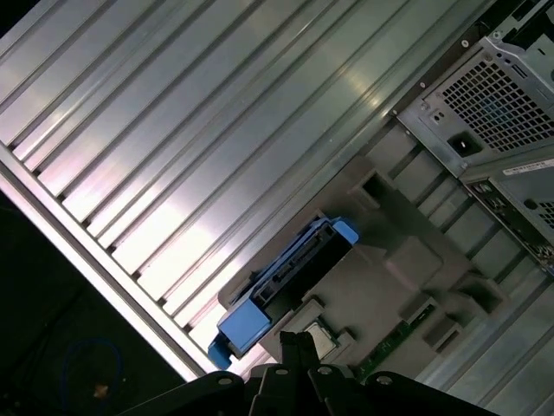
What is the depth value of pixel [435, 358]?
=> 36.3 cm
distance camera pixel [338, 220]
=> 20.9 cm
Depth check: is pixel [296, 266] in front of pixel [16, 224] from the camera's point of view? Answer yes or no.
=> yes
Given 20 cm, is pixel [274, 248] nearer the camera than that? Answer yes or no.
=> no
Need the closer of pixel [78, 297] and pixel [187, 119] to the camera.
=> pixel [187, 119]
